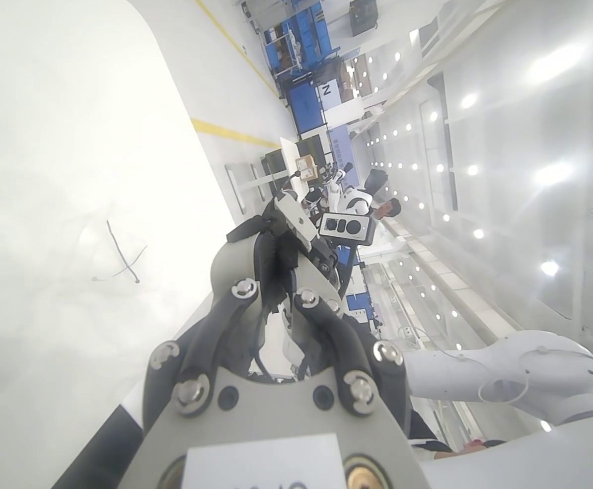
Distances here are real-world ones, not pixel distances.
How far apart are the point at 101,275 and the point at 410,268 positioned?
21.914 ft

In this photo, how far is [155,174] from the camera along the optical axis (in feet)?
1.256

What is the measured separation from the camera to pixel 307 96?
530.4 centimetres

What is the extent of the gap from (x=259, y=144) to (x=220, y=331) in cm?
342.4

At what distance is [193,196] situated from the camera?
47.7 centimetres

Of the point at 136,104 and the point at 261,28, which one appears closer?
the point at 136,104

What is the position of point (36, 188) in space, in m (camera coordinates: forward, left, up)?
(0.219, 0.282, 0.061)

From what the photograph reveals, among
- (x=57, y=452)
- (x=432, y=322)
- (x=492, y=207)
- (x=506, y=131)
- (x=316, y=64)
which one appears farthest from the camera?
(x=432, y=322)

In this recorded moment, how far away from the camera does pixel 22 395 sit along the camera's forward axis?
182mm

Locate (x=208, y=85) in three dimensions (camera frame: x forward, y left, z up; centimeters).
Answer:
(209.3, 87.1, 156.8)

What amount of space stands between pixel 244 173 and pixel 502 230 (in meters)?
4.739

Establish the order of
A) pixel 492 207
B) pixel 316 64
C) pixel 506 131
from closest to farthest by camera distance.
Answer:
pixel 506 131
pixel 492 207
pixel 316 64

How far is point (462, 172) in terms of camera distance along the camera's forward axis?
4.915 meters

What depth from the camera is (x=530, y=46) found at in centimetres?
345.7

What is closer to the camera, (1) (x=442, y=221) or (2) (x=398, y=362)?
(2) (x=398, y=362)

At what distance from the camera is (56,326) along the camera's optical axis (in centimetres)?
21.3

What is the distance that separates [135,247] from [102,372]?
161 millimetres

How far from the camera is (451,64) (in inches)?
185.61

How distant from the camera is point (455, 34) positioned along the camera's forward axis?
4197mm

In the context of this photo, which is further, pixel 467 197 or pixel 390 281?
pixel 390 281

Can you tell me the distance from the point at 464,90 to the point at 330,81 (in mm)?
2805

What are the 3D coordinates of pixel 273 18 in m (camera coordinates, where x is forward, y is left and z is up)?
(4.193, 0.468, 4.385)

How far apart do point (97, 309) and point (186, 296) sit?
145mm
